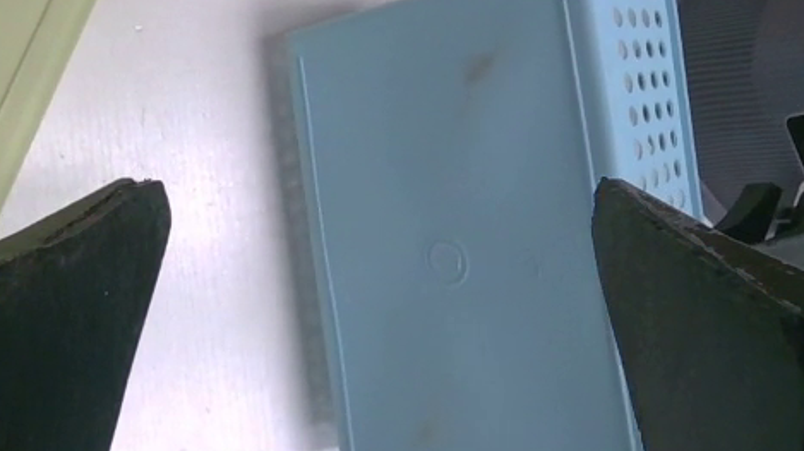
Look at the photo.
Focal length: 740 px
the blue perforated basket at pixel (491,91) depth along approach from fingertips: 13.5 centimeters
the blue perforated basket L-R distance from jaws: 4.7 centimeters to the right
